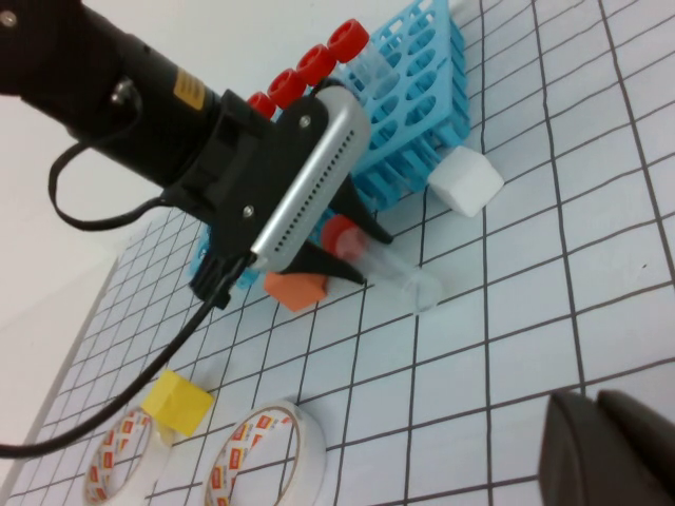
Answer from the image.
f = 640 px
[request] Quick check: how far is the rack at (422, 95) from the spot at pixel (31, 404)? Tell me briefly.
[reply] Estimated: 0.609 m.
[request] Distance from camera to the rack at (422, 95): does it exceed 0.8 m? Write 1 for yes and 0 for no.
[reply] 0
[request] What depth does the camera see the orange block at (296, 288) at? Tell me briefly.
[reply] That's 0.455 m.
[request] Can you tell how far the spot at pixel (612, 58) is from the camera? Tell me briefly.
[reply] Approximately 0.402 m.
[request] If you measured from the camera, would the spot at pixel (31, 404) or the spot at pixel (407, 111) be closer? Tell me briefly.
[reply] The spot at pixel (407, 111), it seems.
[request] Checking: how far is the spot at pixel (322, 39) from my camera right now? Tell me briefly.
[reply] The depth is 0.643 m.
